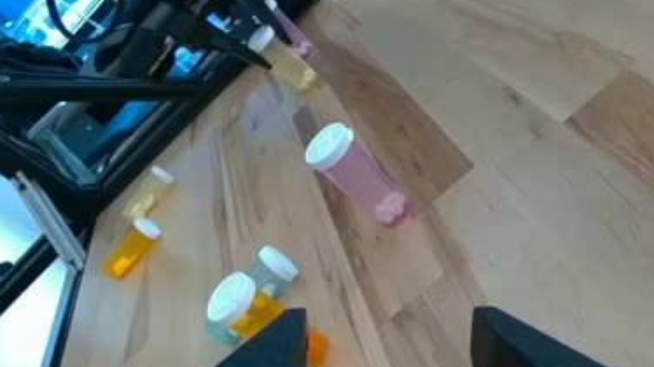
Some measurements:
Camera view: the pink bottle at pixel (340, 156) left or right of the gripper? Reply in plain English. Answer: To grasp the pink bottle at pixel (340, 156), the jaws have to slide left.
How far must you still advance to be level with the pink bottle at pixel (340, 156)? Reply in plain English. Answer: To be level with the pink bottle at pixel (340, 156), the gripper must still advance 184 millimeters.
